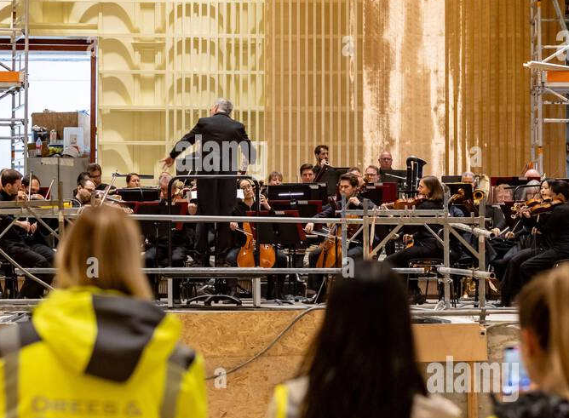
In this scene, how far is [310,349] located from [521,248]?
9.32 metres

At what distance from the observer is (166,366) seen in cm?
256

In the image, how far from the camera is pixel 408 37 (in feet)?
55.5

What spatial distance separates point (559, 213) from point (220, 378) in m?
3.55

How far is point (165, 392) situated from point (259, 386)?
628cm

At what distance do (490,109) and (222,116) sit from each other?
7.83 meters

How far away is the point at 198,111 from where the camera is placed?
16.9 m

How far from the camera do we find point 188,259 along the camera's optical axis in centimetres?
1041

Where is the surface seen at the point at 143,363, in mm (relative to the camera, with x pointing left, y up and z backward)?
(308, -339, -2516)

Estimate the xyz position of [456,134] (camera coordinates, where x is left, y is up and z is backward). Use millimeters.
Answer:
(-2457, 1064, -16728)

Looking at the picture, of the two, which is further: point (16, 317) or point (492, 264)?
point (492, 264)

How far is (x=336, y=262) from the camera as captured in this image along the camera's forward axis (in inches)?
401

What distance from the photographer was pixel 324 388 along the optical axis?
2375 millimetres

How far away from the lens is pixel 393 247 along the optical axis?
444 inches

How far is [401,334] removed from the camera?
240 centimetres

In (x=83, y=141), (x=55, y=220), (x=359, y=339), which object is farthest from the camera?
(x=83, y=141)

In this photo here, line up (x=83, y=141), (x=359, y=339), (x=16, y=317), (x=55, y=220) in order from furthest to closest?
(x=83, y=141) > (x=55, y=220) > (x=16, y=317) > (x=359, y=339)

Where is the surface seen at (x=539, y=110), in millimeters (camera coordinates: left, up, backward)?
(-3291, 1278, -15128)

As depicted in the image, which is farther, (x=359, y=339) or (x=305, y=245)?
(x=305, y=245)

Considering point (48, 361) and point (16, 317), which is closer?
point (48, 361)

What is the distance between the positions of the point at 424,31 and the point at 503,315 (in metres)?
8.21

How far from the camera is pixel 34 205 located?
8853 mm

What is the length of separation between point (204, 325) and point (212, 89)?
8682 millimetres
